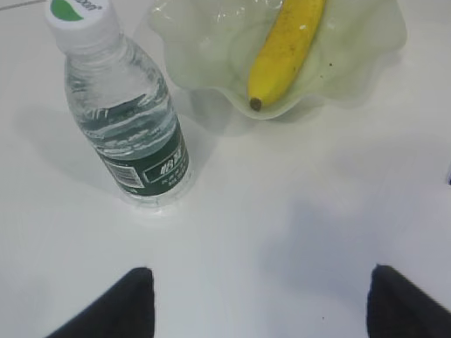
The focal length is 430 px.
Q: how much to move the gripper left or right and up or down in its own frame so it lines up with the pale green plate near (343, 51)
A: right 8 cm; up 4 cm
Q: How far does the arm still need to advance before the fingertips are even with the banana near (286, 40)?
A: 30 cm
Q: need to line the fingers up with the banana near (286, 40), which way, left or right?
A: right
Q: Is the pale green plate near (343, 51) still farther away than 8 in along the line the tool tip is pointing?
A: yep
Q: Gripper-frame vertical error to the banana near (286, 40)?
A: up 5 cm
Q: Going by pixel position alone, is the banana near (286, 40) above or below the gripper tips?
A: above
